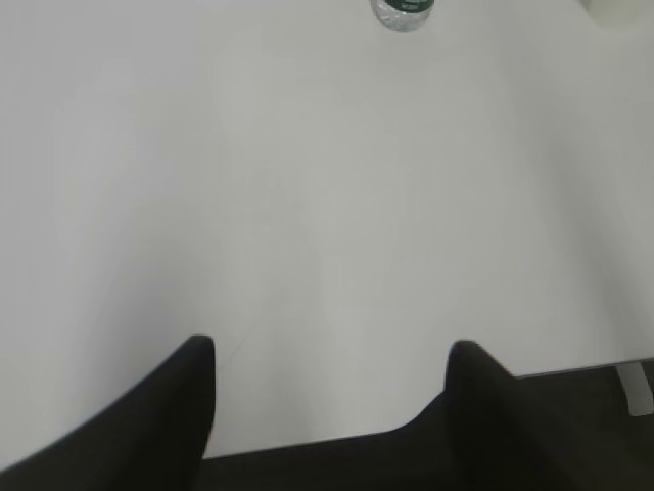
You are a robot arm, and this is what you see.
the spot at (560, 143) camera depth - 47 cm.
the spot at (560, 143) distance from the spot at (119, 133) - 40 cm.
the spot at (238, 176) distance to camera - 43 cm.
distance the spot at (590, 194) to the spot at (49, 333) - 45 cm.
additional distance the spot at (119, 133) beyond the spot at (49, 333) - 9 cm.
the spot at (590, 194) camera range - 44 cm.
